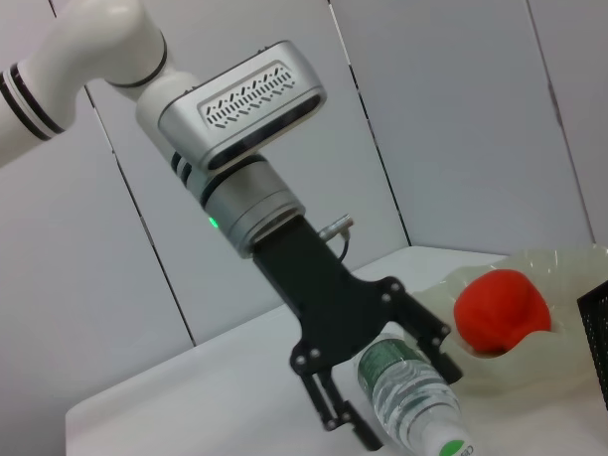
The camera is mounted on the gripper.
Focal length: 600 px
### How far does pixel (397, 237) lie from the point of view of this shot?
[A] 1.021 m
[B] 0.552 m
[A]

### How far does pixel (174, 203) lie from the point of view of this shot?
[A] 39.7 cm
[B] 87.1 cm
[B]

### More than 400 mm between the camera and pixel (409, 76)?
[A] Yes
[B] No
[A]

